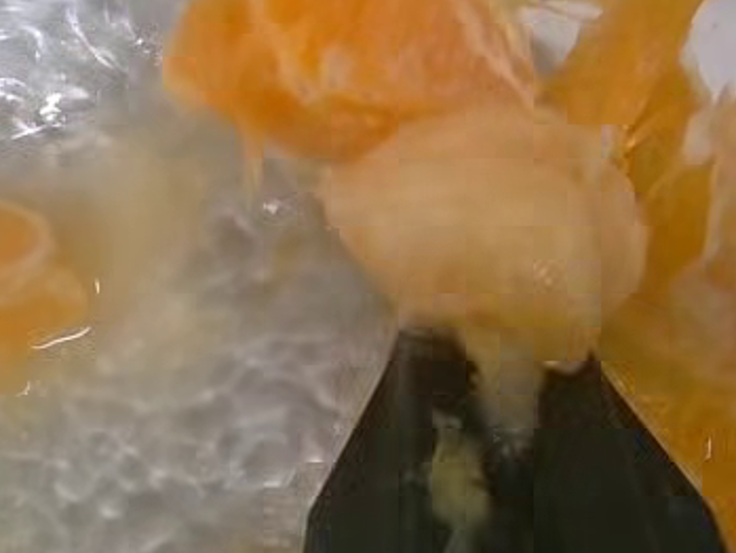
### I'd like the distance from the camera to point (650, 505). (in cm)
6.6 cm

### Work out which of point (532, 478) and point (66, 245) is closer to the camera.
Point (532, 478)

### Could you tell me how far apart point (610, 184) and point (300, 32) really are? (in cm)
3.5 cm

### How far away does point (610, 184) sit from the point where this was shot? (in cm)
8.3 cm

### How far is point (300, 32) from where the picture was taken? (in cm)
8.4 cm

